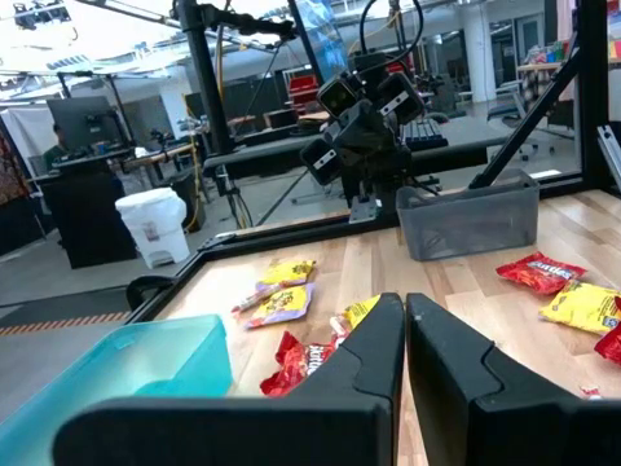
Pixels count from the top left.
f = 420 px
How far left/right must the TCP travel to sit in line with the yellow packet at x=582, y=308, in centimetres? Digits only. Positive means right.
Answer: +19.1
If I wanted my jaws lined up with the shiny red packet at x=545, y=273, how far would I slide sideways, in centimetres? Digits only. Positive means right.
Answer: +19.2
What's the distance from my viewpoint to the shiny red packet at x=545, y=273, in centimetres? Digits only.
Answer: 47.6
The yellow packet at x=582, y=308: still ahead of the fingertips after they advance 20 cm in the direction they face?
Answer: Yes.
